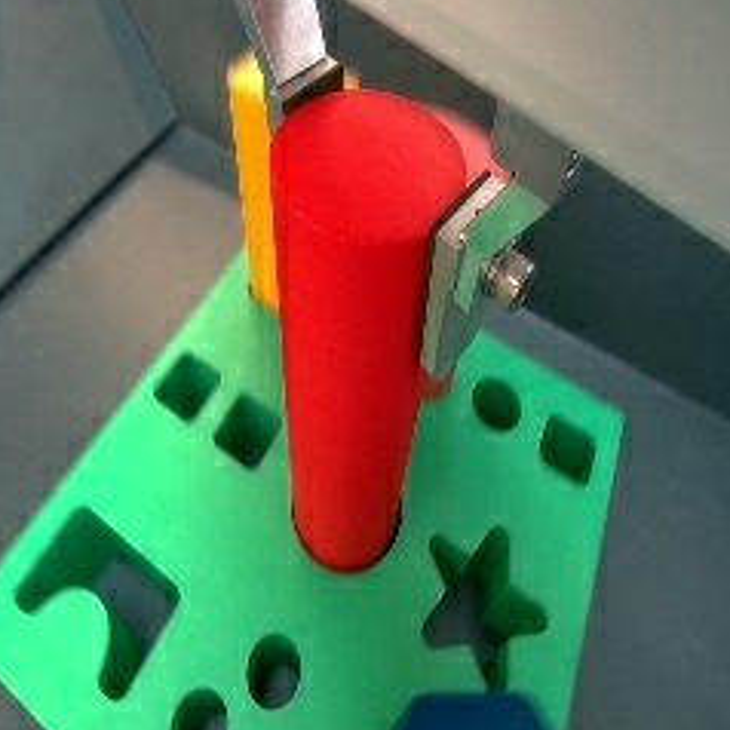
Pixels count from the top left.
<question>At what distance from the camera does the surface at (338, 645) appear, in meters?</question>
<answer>The camera is 0.198 m from the surface at (338, 645).</answer>
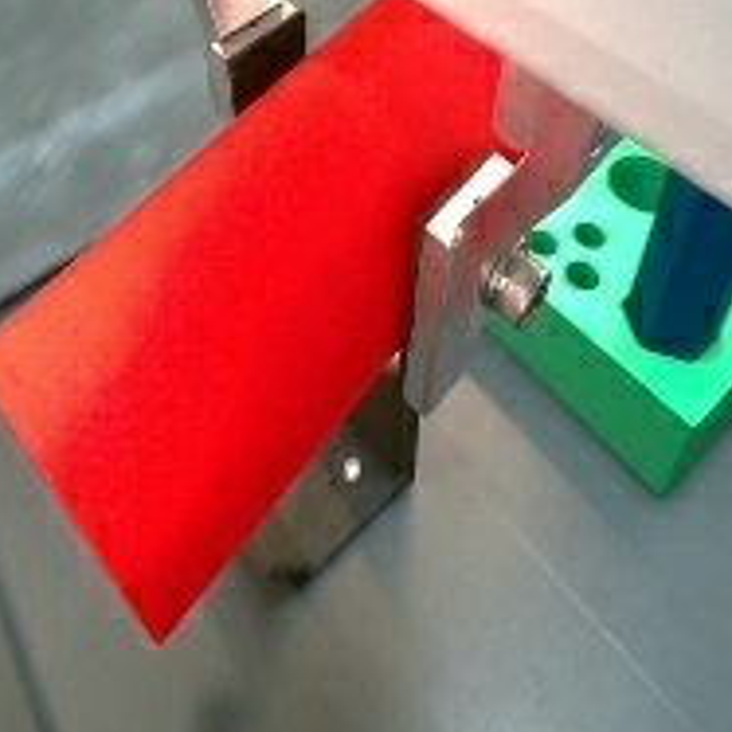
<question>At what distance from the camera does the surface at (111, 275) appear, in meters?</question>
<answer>The camera is 0.110 m from the surface at (111, 275).</answer>
